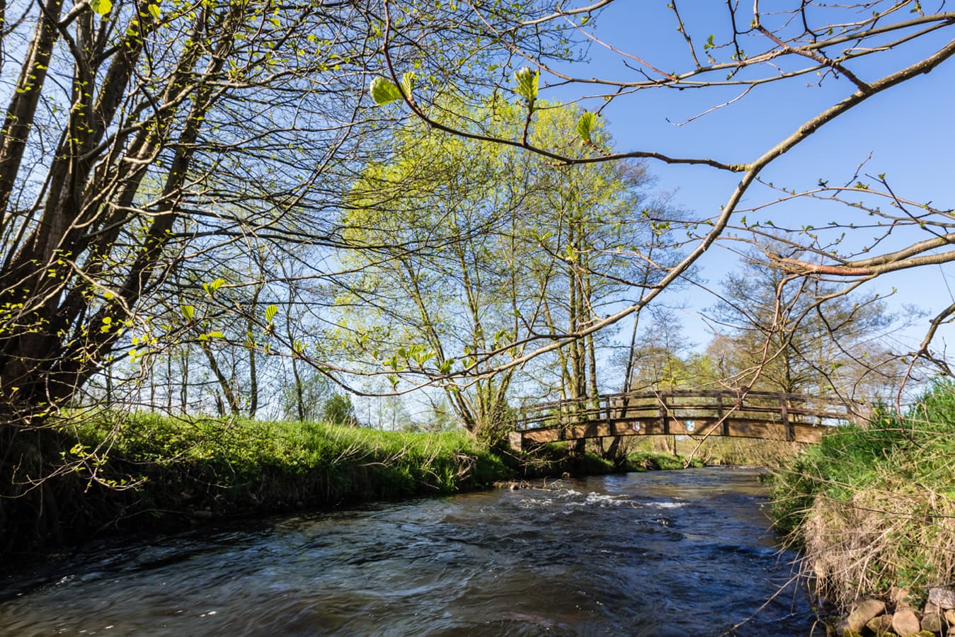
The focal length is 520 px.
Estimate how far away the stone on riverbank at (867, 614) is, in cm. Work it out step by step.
Opposite edges: (848, 628), (880, 600)
Physical size: about 32.5 cm
Apparent size = sqrt((880 - 848)^2 + (628 - 600)^2) = 43 px
Depth = focal length * physical size / apparent size = 520 * 32.5 / 43 = 393.0 cm
